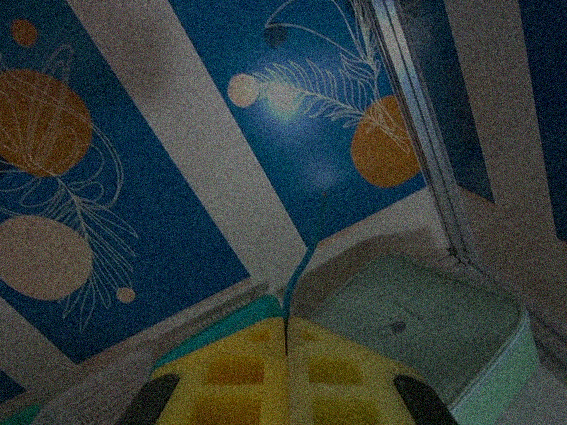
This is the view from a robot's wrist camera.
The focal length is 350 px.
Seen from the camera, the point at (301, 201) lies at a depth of 0.635 meters.
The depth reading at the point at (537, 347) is 0.461 meters.
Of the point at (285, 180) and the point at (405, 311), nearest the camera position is the point at (405, 311).
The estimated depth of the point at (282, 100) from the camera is 0.562 meters.
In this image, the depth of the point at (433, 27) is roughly 0.448 meters.
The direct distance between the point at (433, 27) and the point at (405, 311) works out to 0.382 meters.
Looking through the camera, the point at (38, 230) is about 0.599 meters away.
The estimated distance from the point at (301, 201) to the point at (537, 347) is 0.405 meters.
